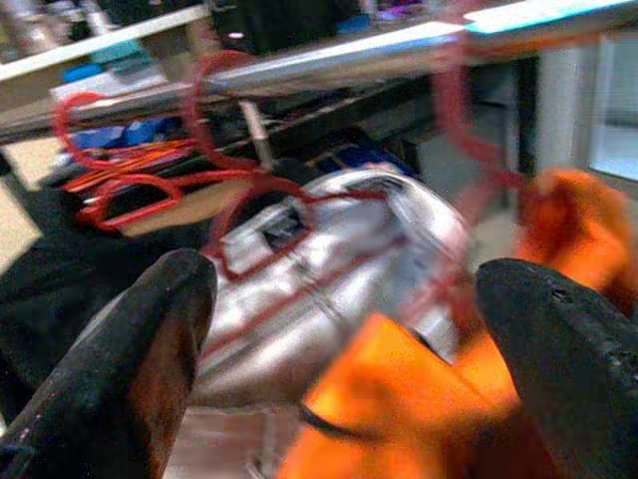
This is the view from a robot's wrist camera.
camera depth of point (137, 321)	0.067 metres.
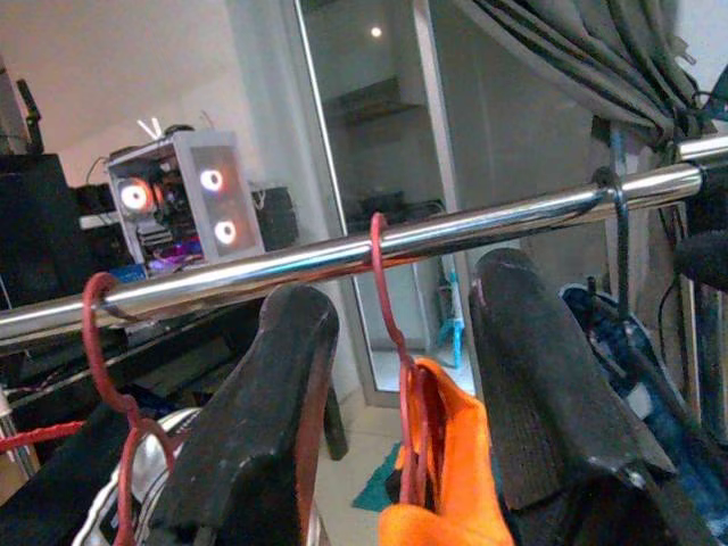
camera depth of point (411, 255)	0.247 metres.
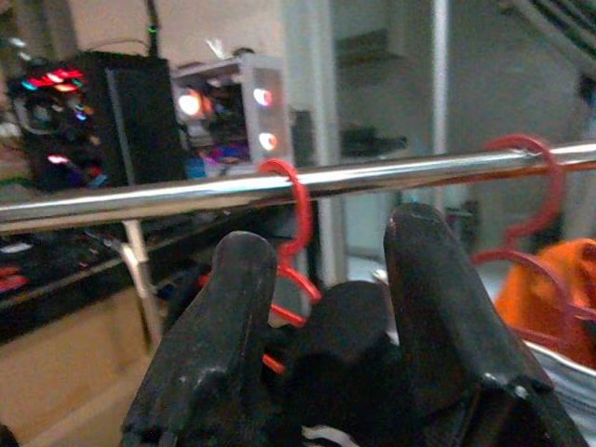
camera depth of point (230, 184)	0.226 metres.
